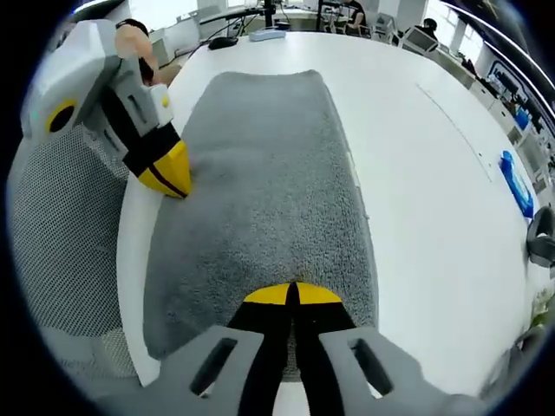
Query: Length of the straight line joining the spot at pixel (360, 263) and the spot at pixel (363, 68)? (in inches) Tell me briefly.
Result: About 15.5 inches.
Query: Length of the straight line joining the spot at pixel (192, 316) and the spot at pixel (219, 280)? (in inches) Tell me briefly.
Result: About 1.6 inches.
Query: Length of the straight line joining the spot at pixel (305, 106) and the spot at pixel (403, 317)? (in inches) Tell me briefly.
Result: About 9.7 inches.
Query: Range to the spot at pixel (219, 280)? (in inches) Tell me briefly.
Result: About 4.7 inches from the camera.
Query: Where along the depth axis is the spot at pixel (403, 317), counting from the camera? (in inches) Tell me briefly.
Result: Somewhere near 4.2 inches.
Query: The spot at pixel (192, 316) — depth? (in inches) Tell me briefly.
Result: The depth is 4.2 inches.
Query: Please report the distance between the lens and the spot at pixel (270, 127). (in inches) Tell me briefly.
Result: 7.3 inches, roughly.
